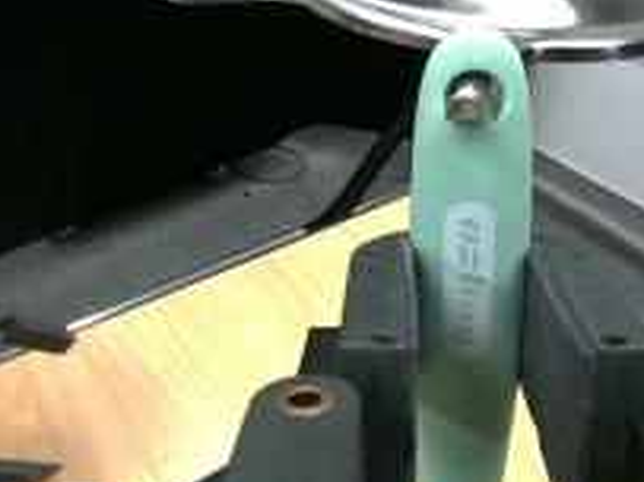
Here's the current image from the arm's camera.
**Question:** Going by depth from the camera, is the handle at (467, 280) the nearer one relative to pixel (1, 99)?
Options: Yes | No
**Answer:** Yes

**Question:** Distance of pixel (429, 36) from the lens?
Options: 9 cm | 3 cm | 17 cm | 5 cm
**Answer:** 9 cm

**Question:** Compare the depth of pixel (601, 74) and pixel (426, 30). Which is farther?
Options: pixel (426, 30) | pixel (601, 74)
**Answer:** pixel (601, 74)

**Question:** distance from camera to pixel (52, 137)?
Options: 158 cm | 39 cm | 79 cm | 317 cm
**Answer:** 158 cm

